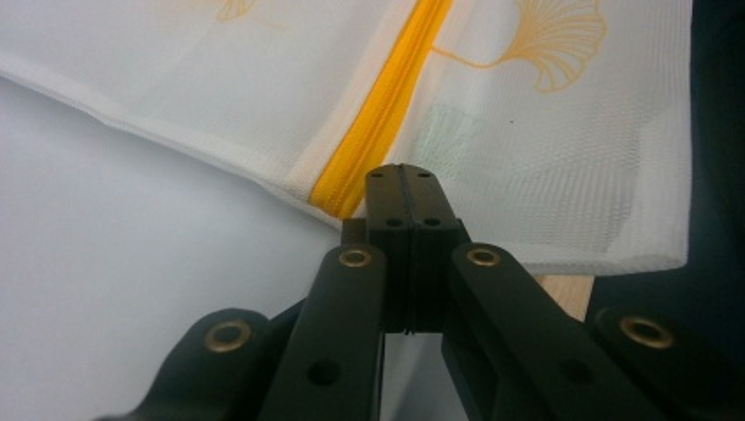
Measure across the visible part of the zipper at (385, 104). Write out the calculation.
True size ≈ 1.4 cm
Edges: (367, 95), (404, 115)
Size in pixels = sqrt((404 - 367)^2 + (115 - 95)^2) = 42 px
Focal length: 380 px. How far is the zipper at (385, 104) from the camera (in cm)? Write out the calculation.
Distance = focal length * true size / size in pixels = 380 * 1.4 / 42 = 12.7 cm
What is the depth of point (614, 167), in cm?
10.1
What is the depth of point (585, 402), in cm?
4.4
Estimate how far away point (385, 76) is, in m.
0.129
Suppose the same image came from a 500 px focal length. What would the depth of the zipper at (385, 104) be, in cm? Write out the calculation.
Distance = focal length * true size / size in pixels = 500 * 1.4 / 42 = 16.7 cm
